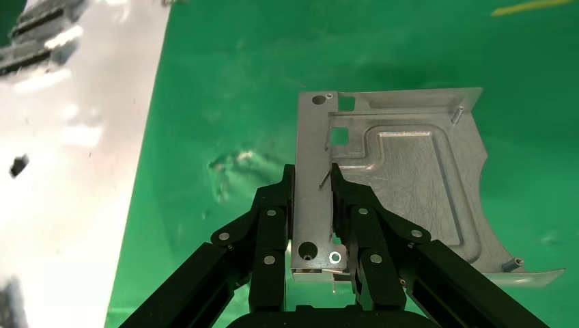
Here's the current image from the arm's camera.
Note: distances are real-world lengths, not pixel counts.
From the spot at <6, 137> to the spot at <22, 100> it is 0.068 metres.
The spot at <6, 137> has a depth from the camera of 0.503 metres.
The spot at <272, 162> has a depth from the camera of 0.253 metres.
